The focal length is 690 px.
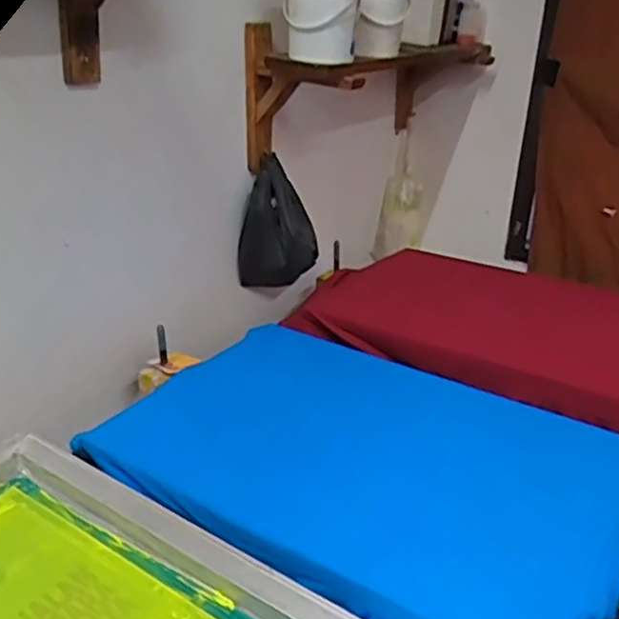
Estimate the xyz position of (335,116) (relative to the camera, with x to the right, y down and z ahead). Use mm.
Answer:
(57, -418, 1493)

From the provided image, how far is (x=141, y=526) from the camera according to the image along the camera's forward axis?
2.336ft

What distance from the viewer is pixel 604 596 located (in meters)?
0.699

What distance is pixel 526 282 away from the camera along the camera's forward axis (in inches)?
52.45

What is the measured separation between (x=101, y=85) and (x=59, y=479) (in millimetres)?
534

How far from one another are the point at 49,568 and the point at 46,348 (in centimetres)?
47.9

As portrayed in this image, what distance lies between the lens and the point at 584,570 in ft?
2.587

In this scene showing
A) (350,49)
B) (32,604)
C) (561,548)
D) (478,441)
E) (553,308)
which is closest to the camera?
(32,604)

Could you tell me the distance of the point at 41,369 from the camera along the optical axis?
1.102m

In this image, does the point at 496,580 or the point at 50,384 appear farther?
the point at 50,384

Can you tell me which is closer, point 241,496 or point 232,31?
point 241,496

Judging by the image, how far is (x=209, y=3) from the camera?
1053 mm

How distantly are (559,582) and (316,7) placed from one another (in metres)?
0.850

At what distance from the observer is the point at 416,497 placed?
3.087ft

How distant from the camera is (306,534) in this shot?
976 mm

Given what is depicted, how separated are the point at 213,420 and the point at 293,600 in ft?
1.475

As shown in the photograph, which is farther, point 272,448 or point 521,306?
point 521,306

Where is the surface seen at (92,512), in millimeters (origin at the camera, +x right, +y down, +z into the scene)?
(-237, 223, 748)

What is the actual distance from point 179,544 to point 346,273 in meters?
0.804

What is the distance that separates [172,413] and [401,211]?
0.867 metres

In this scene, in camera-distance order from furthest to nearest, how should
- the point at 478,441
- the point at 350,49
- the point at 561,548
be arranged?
1. the point at 350,49
2. the point at 478,441
3. the point at 561,548

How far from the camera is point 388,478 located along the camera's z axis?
0.976 m

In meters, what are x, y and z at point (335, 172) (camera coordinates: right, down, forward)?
(0.061, -0.317, 1.594)
